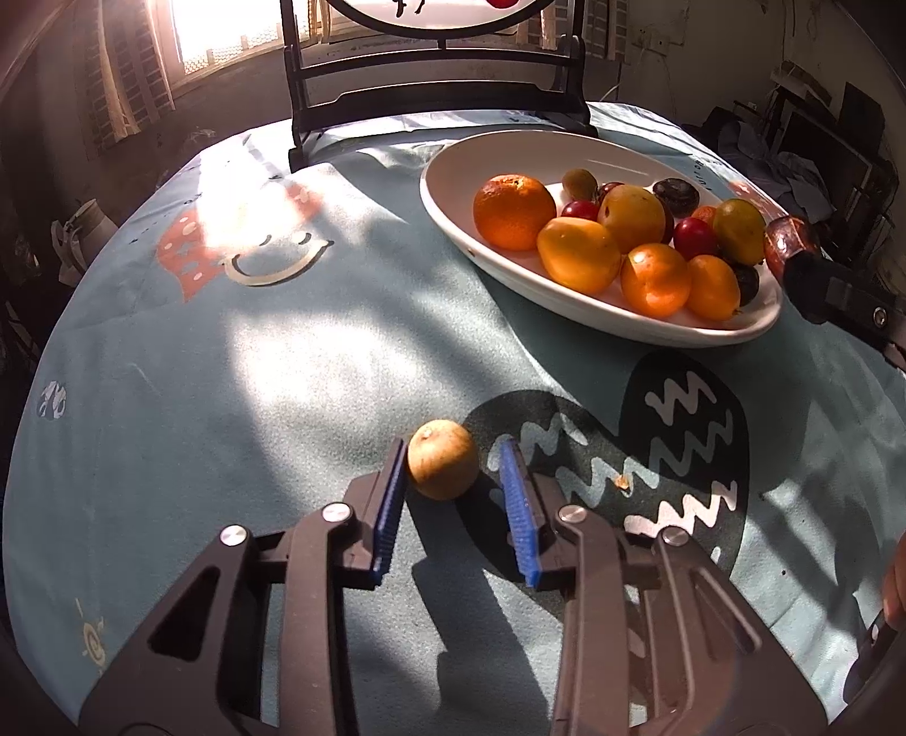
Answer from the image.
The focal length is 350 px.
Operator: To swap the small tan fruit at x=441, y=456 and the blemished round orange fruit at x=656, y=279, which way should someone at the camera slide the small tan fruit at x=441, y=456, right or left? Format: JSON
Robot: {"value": "right"}
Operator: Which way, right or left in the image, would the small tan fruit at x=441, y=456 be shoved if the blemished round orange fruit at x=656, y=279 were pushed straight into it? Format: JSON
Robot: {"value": "left"}
